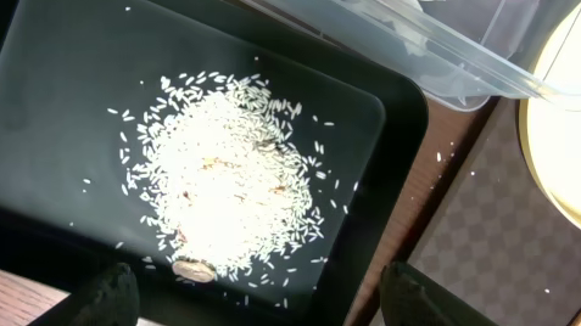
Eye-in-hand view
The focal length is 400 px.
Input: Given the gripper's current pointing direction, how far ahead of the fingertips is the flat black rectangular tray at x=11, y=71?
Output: Approx. 6.8 inches
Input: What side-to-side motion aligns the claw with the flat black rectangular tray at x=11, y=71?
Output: Left 6.1 inches
